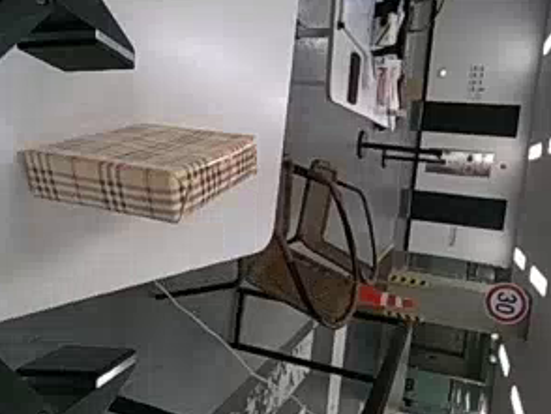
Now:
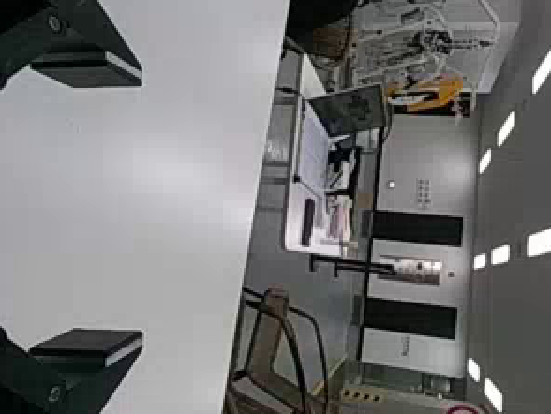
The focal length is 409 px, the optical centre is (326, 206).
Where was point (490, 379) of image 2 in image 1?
[535, 266]
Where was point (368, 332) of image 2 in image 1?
[415, 224]
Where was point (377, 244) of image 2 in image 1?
[426, 137]
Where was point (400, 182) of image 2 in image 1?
[452, 70]
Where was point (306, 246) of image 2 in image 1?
[352, 104]
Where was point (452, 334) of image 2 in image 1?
[500, 225]
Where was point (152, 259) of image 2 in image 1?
[196, 18]
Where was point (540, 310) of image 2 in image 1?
out of view
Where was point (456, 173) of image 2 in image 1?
[516, 55]
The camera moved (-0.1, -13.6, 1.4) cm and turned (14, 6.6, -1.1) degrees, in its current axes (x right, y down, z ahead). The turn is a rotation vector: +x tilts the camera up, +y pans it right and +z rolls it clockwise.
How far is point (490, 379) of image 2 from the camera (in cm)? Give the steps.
Same point in image 1: (535, 266)
Lens distortion: small
Corrected for the turn = (535, 266) rotated by (-14, -6.6, 1.1) degrees = (488, 372)
Disparity in y = 372 − 379 = -7 px, too small to triangulate
Depth ≈ 697.6 cm
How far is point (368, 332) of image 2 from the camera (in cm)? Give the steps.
Same point in image 1: (415, 224)
Lens distortion: small
Corrected for the turn = (415, 224) rotated by (-14, -6.6, 1.1) degrees = (368, 327)
Disparity in y = 327 − 332 = -5 px, too small to triangulate
Depth ≈ 957.5 cm
